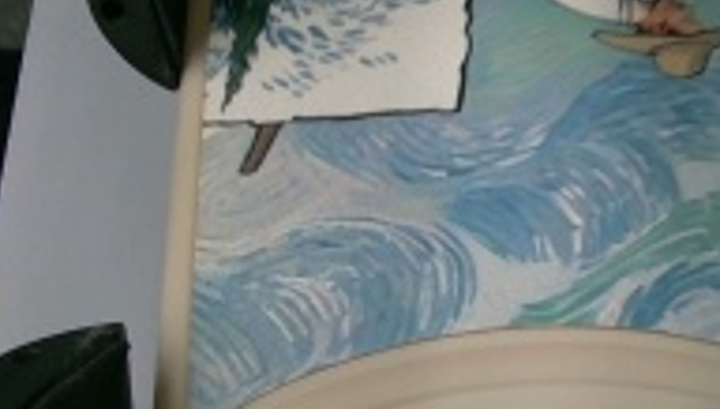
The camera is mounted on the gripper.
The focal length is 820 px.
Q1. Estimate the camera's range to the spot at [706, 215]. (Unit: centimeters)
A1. The camera is 9.6 cm from the spot at [706, 215].

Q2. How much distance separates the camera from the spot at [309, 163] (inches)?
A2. 4.2 in from the camera.

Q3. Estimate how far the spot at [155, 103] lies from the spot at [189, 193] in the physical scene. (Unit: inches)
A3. ~6.1 in

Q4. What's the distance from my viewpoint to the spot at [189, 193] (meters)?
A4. Its depth is about 0.107 m.

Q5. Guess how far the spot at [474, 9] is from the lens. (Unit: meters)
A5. I'd estimate 0.114 m.

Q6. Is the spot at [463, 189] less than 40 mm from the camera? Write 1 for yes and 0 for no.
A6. 0

